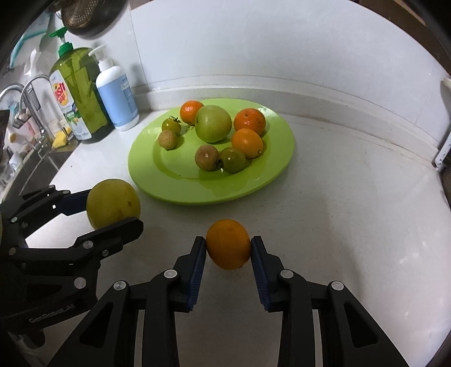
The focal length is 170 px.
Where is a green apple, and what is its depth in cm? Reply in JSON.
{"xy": [213, 123], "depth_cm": 19.6}
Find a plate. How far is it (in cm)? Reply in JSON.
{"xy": [282, 158], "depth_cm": 18.3}
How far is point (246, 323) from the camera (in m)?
0.11
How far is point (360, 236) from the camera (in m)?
0.14
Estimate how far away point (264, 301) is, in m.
0.07
